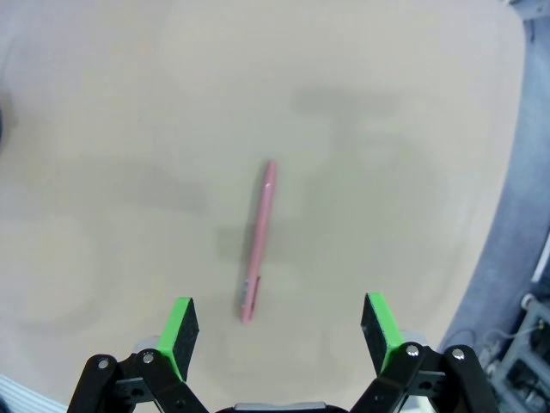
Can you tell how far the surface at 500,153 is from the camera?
9.5 inches
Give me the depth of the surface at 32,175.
8.7 inches
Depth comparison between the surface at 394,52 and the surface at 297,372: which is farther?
The surface at 297,372
